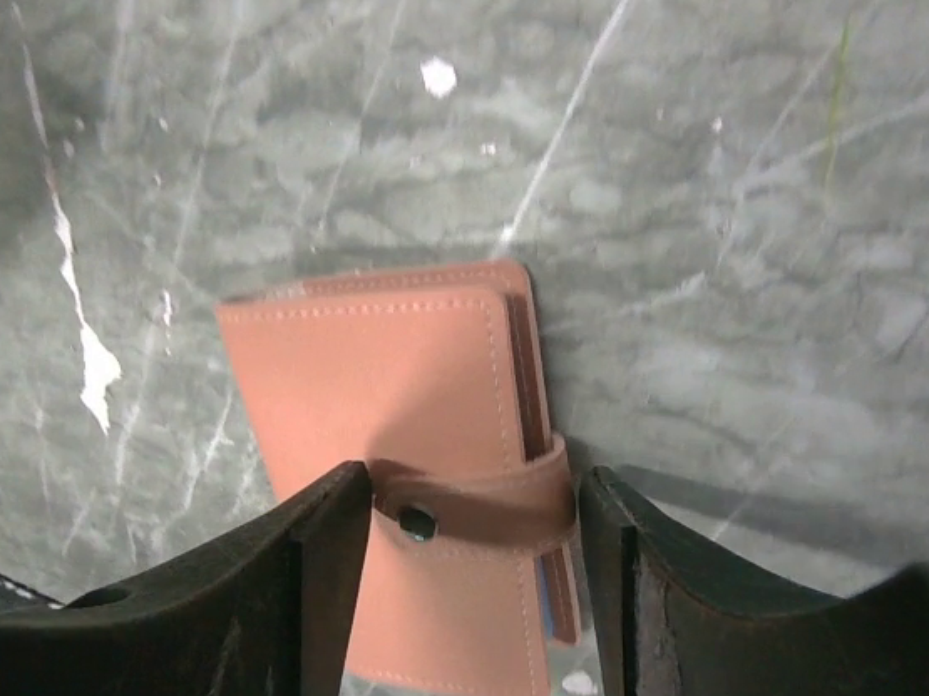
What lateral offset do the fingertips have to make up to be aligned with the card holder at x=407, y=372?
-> 1.6 cm left
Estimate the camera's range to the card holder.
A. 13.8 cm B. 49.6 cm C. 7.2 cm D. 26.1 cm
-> A
